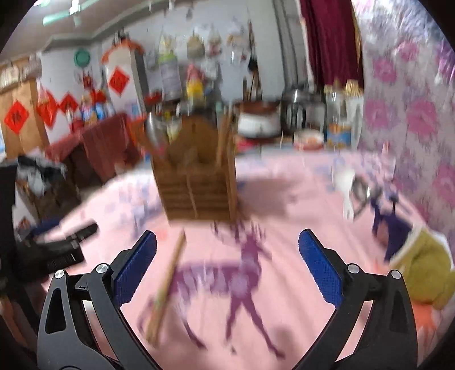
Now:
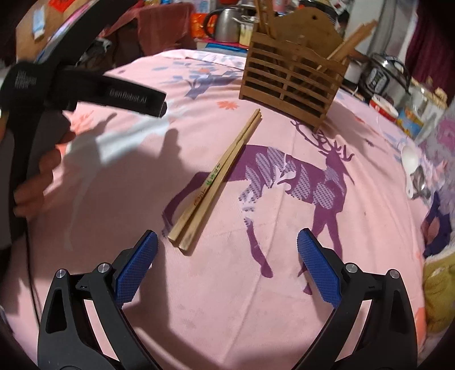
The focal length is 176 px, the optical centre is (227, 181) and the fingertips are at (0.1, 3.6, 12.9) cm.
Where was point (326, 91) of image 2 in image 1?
[226, 190]
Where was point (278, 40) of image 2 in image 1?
[174, 167]
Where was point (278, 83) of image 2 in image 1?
[188, 200]
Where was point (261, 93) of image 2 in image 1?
[181, 213]
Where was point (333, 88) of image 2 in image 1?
[229, 185]
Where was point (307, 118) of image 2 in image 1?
[222, 216]
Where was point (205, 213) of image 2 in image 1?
[158, 323]
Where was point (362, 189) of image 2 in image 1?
[280, 258]
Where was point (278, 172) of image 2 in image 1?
[201, 284]
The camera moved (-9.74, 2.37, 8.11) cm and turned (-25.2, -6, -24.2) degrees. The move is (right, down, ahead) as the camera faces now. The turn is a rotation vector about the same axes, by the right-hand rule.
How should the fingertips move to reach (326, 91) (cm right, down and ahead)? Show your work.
Same point in image 1: (226, 190)
Lens distortion: too large to triangulate
Estimated depth ≈ 19.5 cm
Right of the camera ≈ 14.0 cm
Down from the camera ≈ -12.7 cm
From the fingertips = (right, down, depth) − fingertips = (14.0, -12.7, 19.5) − (0.1, 3.6, 12.9) = (13.9, -16.3, 6.6) cm
Would the fingertips close on that exact spot? no
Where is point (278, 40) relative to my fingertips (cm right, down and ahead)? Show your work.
Same point in image 1: (174, 167)
Lens distortion: too large to triangulate
Estimated depth ≈ 17.9 cm
Right of the camera ≈ 7.1 cm
Down from the camera ≈ -19.7 cm
From the fingertips = (right, down, depth) − fingertips = (7.1, -19.7, 17.9) − (0.1, 3.6, 12.9) = (7.0, -23.3, 5.0) cm
Would the fingertips close on that exact spot? no
